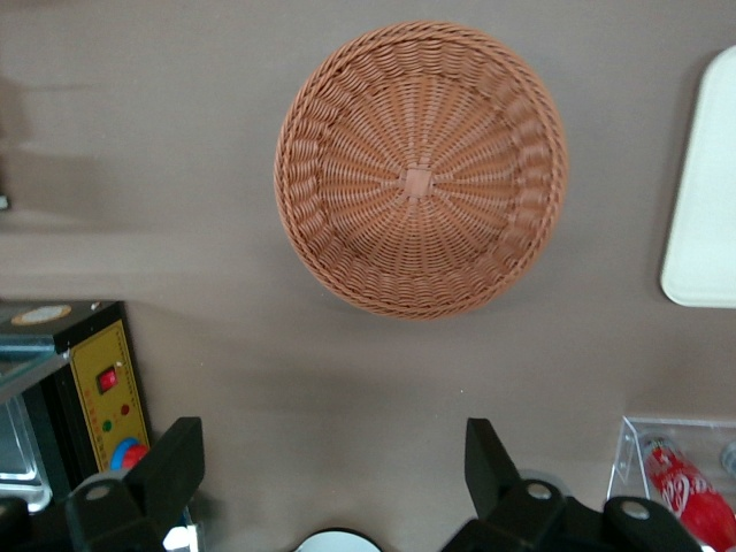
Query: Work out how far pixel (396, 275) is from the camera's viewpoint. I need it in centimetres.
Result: 51.8
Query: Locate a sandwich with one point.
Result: not in frame
